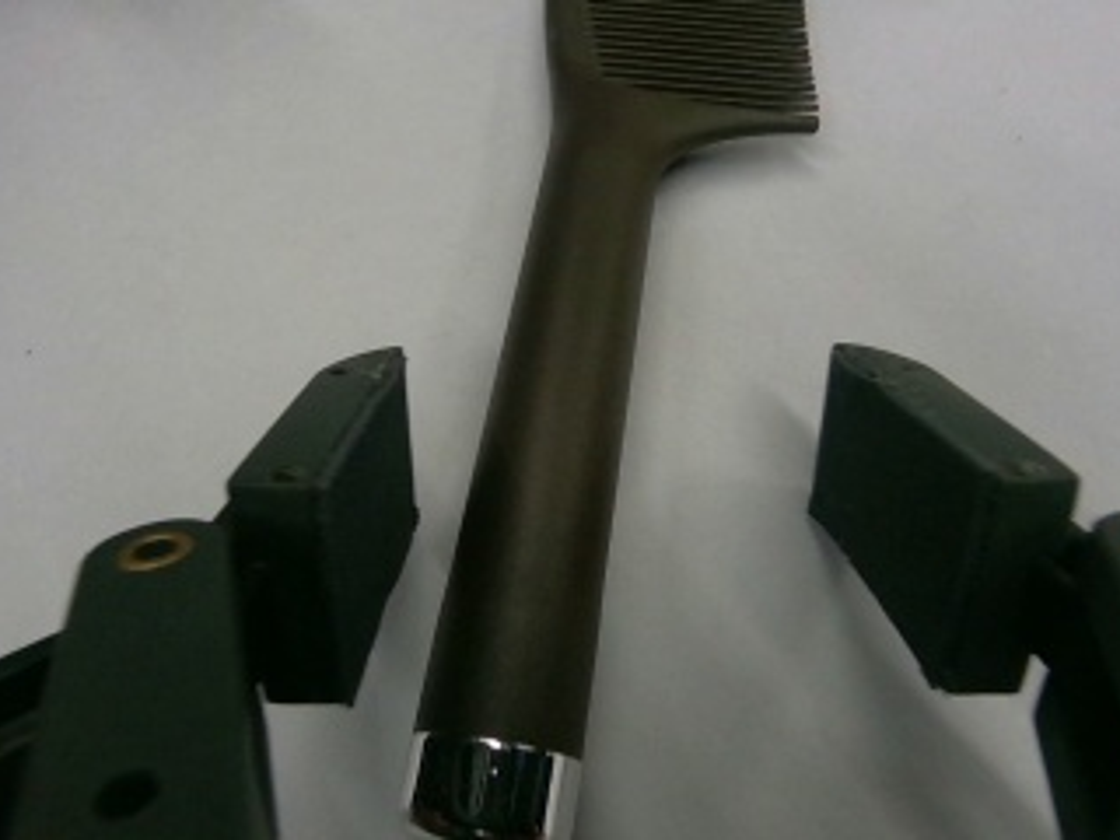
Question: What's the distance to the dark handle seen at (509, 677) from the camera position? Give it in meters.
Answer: approximately 0.079 meters

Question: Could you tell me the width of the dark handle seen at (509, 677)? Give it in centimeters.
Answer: approximately 1.7 centimeters

